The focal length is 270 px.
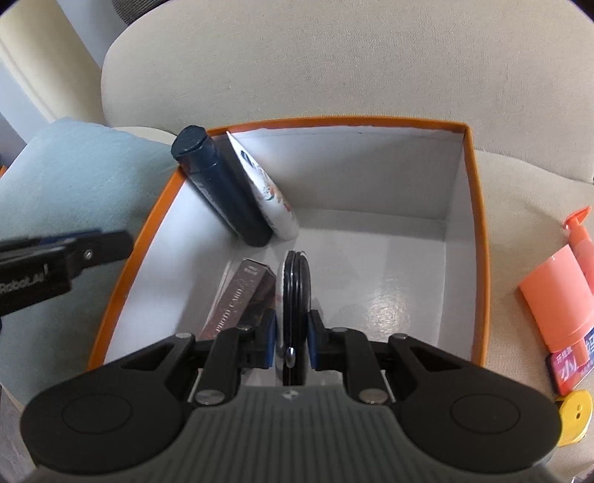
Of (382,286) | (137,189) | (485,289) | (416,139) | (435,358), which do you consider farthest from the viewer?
(137,189)

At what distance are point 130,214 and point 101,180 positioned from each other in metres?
0.07

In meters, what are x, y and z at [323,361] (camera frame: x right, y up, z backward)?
(0.011, -0.037, -0.089)

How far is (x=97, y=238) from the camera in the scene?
141 millimetres

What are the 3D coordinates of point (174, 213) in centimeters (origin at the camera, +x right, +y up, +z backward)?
(-9.8, 3.4, -21.7)

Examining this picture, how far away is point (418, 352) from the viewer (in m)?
0.08

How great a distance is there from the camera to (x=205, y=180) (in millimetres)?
202

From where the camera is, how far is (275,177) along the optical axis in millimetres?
254

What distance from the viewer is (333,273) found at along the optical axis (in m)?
0.24

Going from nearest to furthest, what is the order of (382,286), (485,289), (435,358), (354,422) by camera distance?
(354,422)
(435,358)
(485,289)
(382,286)

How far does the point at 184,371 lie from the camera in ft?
0.24

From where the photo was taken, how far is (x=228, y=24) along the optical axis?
0.28 m

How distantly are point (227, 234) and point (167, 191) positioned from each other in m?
0.09

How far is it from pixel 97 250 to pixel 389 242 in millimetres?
228

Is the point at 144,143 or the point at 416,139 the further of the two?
the point at 144,143

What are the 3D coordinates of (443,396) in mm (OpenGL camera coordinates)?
(36, -34, -52)

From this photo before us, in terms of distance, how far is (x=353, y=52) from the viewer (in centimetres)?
26.0

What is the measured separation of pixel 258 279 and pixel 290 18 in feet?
1.04

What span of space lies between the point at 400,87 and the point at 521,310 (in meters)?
0.27

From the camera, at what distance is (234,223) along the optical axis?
0.25 meters

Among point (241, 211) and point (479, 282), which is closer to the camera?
point (479, 282)

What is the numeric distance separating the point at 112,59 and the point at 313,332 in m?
0.67

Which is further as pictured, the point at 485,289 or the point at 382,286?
the point at 382,286
